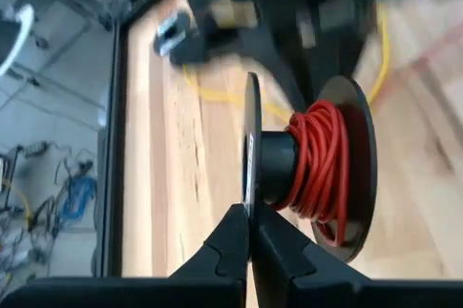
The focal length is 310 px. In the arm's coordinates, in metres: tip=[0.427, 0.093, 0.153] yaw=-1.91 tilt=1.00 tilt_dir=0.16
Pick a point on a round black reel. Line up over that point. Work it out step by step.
Round black reel: pixel (341, 92)
Where the gripper would land: (366, 268)
Gap right in the image ≈ 0.038 m (as if seen from straight overhead; perspective puts the point's pixel left of the landing spot)
Gap up in the image ≈ 0.044 m
Image right, in the arm's axes = (cos(yaw), sin(yaw)) = (cos(-1.91), sin(-1.91)) = (-0.333, -0.943)
Image up, in the arm's axes = (-sin(yaw), cos(yaw)) = (0.943, -0.333)
Move = gap right · image right + gap up · image up = 0.038 · (-0.333, -0.943) + 0.044 · (0.943, -0.333) = (0.029, -0.050) m
Target = tip + move = (0.427, 0.093) + (0.029, -0.050) = (0.456, 0.043) m
Length of the move = √(0.029² + (-0.050)²) = 0.058 m
Lined up already (within 0.02 m)? 0.058 ≥ 0.02, so no
